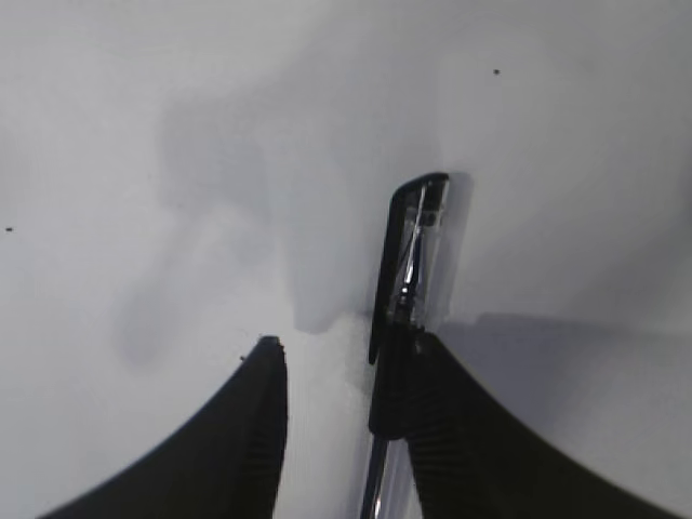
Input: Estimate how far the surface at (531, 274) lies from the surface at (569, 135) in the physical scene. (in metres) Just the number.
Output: 0.035
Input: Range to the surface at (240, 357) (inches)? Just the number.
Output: 5.9
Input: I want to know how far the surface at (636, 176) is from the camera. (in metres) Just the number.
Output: 0.126
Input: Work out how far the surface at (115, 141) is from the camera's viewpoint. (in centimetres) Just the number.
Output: 14.1
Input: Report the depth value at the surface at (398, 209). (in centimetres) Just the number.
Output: 12.9
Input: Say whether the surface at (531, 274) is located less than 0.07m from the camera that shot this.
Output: nope
